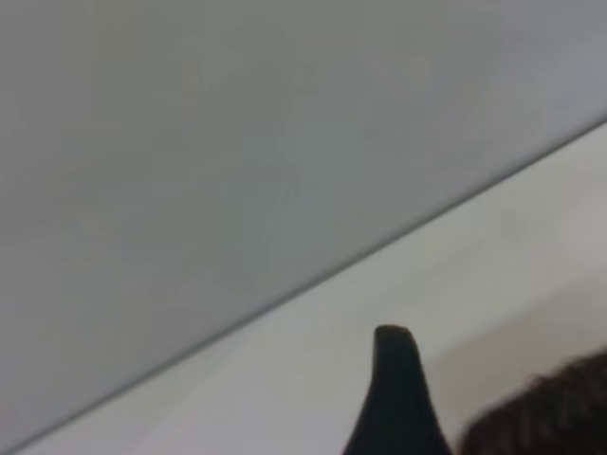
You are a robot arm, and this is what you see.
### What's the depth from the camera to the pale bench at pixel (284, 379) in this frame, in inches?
Estimated at 25.2 inches.

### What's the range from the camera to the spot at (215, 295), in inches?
I'd say 25.7 inches.

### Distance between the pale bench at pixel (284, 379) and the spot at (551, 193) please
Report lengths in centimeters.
~36.9 centimeters

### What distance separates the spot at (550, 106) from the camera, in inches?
Around 24.9 inches.

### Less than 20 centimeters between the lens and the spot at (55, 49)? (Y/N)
N

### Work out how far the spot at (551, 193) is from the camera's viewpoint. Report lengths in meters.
It's roughly 0.670 meters from the lens.

